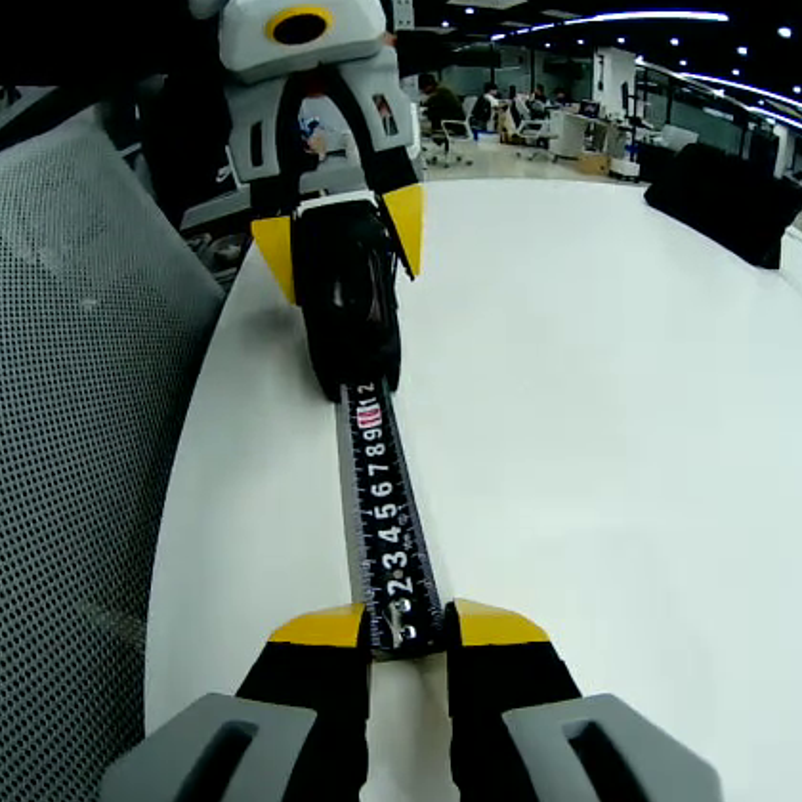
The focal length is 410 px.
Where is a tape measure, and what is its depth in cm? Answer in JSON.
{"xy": [396, 585], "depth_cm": 12.1}
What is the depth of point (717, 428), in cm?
16.8
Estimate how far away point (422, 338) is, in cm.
23.7
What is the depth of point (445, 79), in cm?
376.6
